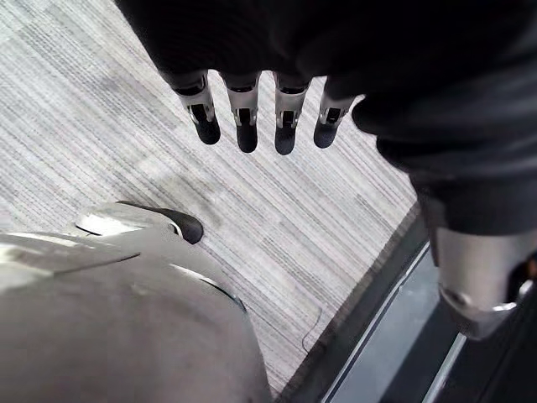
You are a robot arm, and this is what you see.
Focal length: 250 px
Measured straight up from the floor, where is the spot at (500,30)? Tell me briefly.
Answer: The spot at (500,30) is 57.7 cm above the floor.
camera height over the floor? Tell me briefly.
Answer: The camera is 60.8 cm above the floor.
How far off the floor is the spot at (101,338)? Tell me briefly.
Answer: Measured up from the floor, the spot at (101,338) is at 50.1 cm.
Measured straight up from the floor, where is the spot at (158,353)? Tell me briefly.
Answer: Relative to the floor, the height of the spot at (158,353) is 49.7 cm.
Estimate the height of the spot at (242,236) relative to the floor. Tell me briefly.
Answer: The spot at (242,236) is 0.0 cm above the floor.
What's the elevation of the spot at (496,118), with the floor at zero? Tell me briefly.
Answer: Relative to the floor, the height of the spot at (496,118) is 57.0 cm.
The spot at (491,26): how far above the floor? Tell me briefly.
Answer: Measured up from the floor, the spot at (491,26) is at 57.7 cm.
